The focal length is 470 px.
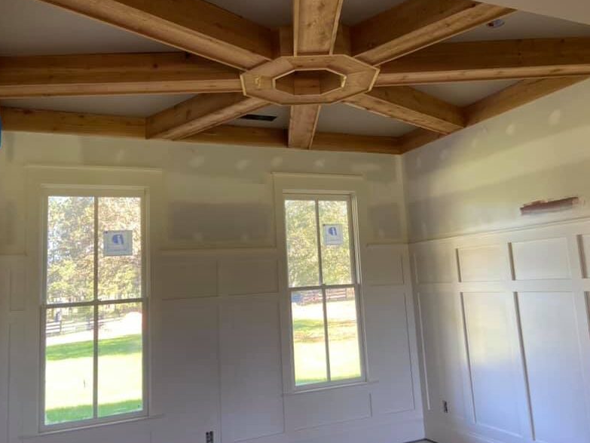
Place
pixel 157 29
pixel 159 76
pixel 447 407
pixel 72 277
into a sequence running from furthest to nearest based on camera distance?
pixel 447 407 > pixel 72 277 > pixel 159 76 > pixel 157 29

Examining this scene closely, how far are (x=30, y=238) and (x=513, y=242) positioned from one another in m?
3.80

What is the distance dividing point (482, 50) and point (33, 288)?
3639mm

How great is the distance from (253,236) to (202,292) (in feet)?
2.26

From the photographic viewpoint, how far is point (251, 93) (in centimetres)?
312

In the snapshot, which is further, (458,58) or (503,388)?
(503,388)

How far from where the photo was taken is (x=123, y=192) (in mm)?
4019

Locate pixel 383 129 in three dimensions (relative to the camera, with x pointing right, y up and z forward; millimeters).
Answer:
(911, 942, 4769)

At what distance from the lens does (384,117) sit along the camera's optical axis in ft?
14.3

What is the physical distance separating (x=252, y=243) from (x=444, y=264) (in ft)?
6.08

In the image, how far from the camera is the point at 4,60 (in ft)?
9.40

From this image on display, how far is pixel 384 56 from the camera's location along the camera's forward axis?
105 inches

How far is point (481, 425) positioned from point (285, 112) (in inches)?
127

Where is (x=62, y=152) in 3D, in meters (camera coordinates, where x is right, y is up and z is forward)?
(-1.88, 0.56, 3.83)

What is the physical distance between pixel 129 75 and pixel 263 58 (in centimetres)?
88

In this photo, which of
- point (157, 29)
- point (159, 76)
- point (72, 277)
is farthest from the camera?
point (72, 277)

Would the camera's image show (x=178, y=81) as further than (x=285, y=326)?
No

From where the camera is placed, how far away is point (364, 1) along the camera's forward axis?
2.44m

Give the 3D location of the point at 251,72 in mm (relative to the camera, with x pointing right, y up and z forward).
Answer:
(-260, 892, 2796)

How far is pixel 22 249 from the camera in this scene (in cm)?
364

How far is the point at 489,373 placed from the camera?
13.2ft

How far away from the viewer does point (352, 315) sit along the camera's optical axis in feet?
15.5

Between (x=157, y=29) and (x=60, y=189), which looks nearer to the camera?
(x=157, y=29)
